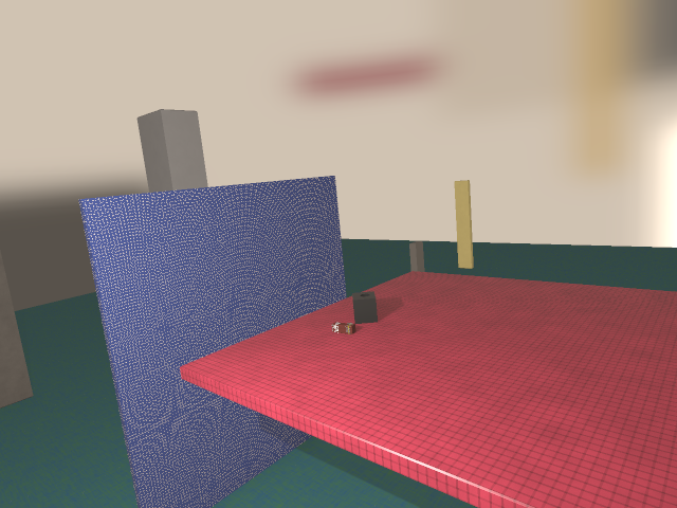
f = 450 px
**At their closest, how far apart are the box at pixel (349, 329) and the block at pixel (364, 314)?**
Around 0.05 meters

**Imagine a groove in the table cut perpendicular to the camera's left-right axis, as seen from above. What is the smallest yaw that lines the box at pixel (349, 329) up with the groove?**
Around 58 degrees

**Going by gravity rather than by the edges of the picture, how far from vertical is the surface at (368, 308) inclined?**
Around 0 degrees

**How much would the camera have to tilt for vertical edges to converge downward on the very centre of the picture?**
Around 80 degrees

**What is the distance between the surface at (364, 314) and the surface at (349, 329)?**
Around 0.08 meters

